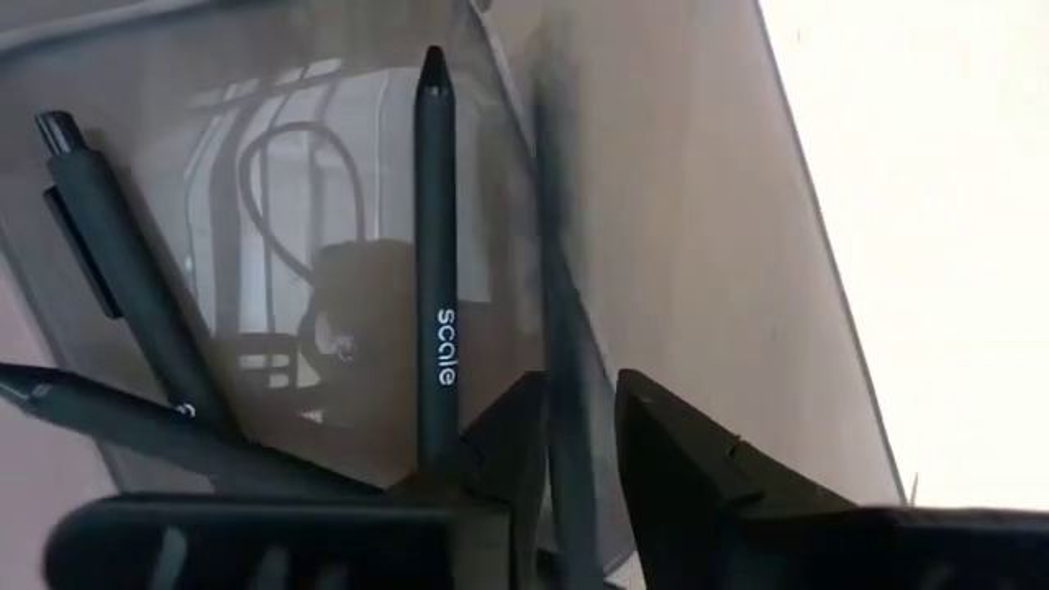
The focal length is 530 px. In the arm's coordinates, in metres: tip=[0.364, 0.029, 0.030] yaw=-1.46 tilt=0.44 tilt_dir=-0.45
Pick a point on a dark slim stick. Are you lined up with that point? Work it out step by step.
Dark slim stick: pixel (561, 351)
Going straight down, the gripper lands at: (533, 373)
Error right in the picture ≈ 0.008 m
Error up in the picture ≈ 0.005 m
Picture right, in the arm's axes = (cos(yaw), sin(yaw)) = (cos(-1.46), sin(-1.46)) = (0.111, -0.994)
Picture up, in the arm's axes = (-sin(yaw), cos(yaw)) = (0.994, 0.111)
Move = error right × picture right + error up × picture up = 0.008 × (0.111, -0.994) + 0.005 × (0.994, 0.111) = (0.006, -0.007) m
Target = tip + move = (0.364, 0.029) + (0.006, -0.007) = (0.370, 0.022) m
Length of the move = √(0.006² + (-0.007)²) = 0.009 m
Lined up (within 0.02 m)? 0.009 < 0.02, so yes
